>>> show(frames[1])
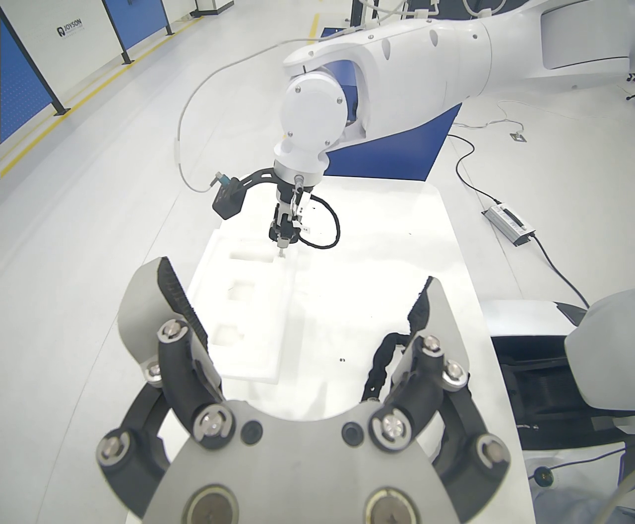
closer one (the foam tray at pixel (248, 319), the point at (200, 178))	the foam tray at pixel (248, 319)
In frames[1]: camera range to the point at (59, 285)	4 feet
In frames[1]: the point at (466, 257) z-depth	4 feet
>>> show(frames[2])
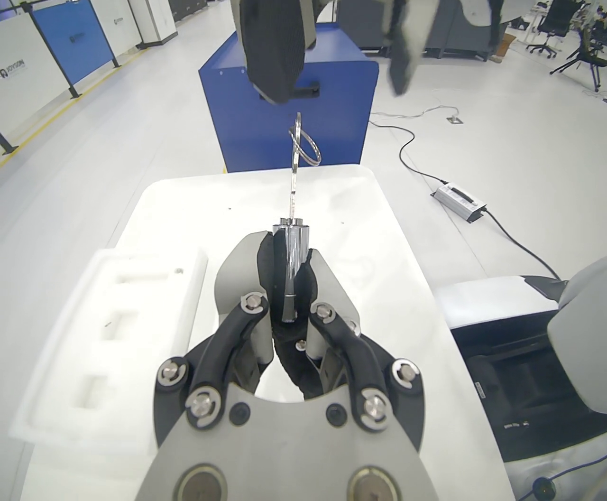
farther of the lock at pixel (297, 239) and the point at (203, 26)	the point at (203, 26)
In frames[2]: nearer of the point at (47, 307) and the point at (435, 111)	the point at (47, 307)
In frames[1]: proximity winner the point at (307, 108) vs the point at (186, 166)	the point at (307, 108)
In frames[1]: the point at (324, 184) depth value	2 feet
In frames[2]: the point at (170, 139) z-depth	7 feet
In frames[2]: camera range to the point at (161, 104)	8 feet
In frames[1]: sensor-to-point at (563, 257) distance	4 feet
